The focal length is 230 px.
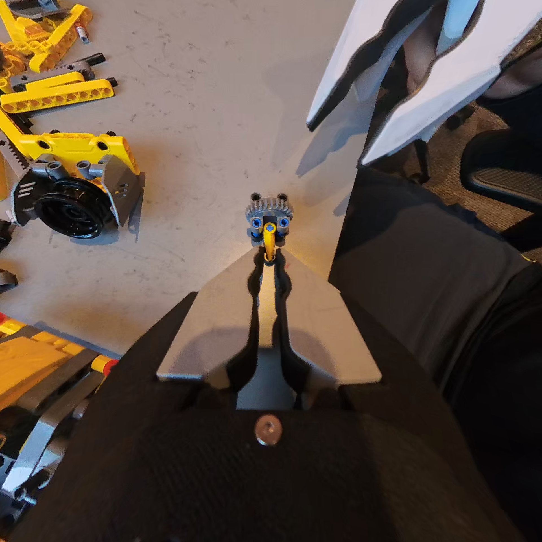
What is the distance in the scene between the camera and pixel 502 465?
154 millimetres

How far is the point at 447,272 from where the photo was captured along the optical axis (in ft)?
0.802

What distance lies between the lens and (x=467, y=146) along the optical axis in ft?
0.805

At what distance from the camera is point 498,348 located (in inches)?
7.58

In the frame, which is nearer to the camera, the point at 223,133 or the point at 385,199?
the point at 223,133

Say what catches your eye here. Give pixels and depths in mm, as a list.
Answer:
- gear assembly [269,218]: 137 mm
- office chair [504,176]: 225 mm

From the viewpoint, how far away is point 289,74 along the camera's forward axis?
0.619 feet

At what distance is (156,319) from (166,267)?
33 mm

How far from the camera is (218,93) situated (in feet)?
0.594

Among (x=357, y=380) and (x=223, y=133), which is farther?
(x=223, y=133)

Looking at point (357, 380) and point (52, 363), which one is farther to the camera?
point (52, 363)

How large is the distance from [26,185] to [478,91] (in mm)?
237

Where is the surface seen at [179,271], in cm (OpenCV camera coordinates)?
(-6.0, 0.0, 14.9)

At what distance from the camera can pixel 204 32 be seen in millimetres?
194

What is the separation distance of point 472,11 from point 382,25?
0.057 meters

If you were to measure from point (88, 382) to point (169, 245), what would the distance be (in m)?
0.085

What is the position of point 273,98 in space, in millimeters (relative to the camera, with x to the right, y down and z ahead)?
(2, -139, 183)

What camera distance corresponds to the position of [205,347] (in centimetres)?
7.2
